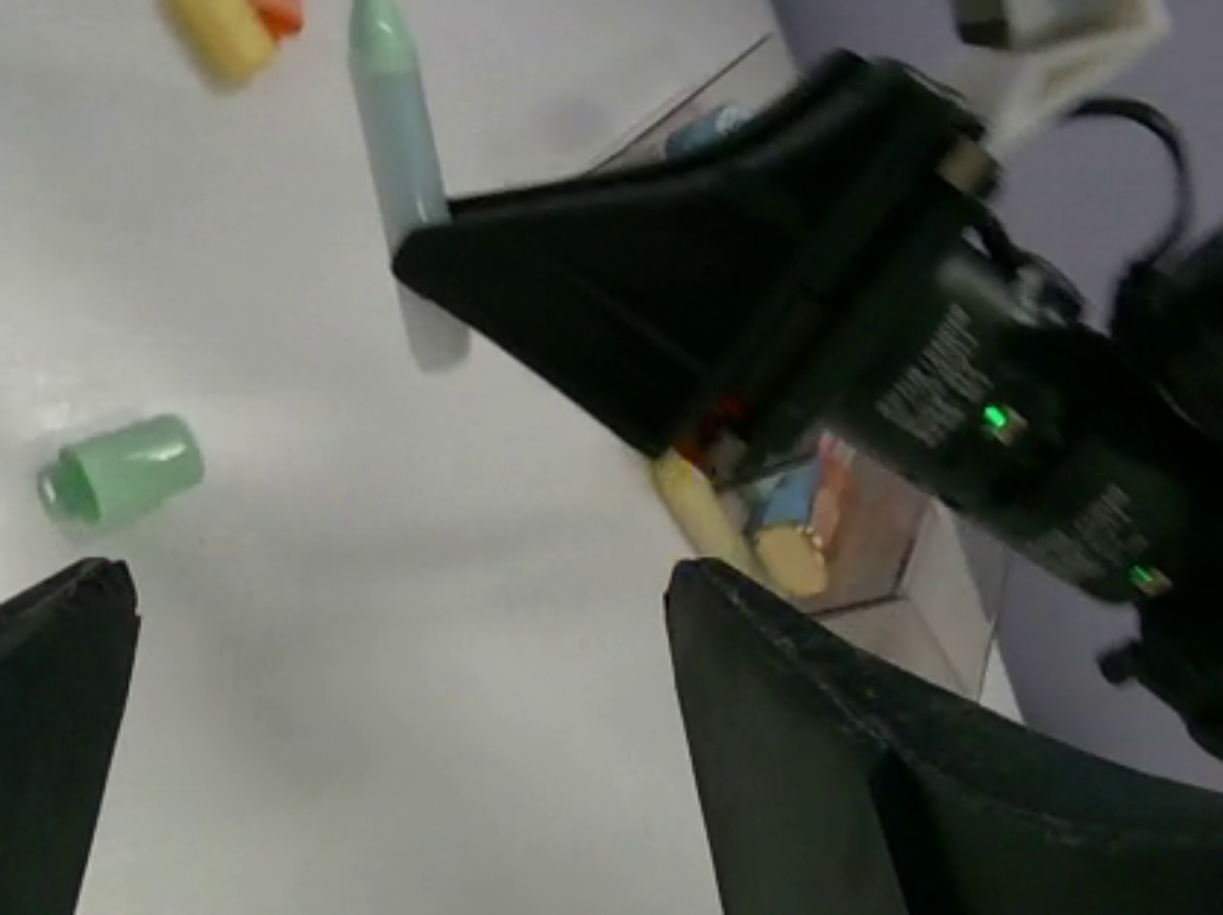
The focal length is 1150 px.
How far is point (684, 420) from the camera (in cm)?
26.1
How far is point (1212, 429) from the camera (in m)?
0.245
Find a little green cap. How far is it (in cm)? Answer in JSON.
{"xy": [121, 470], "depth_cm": 31.8}
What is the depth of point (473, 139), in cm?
51.1
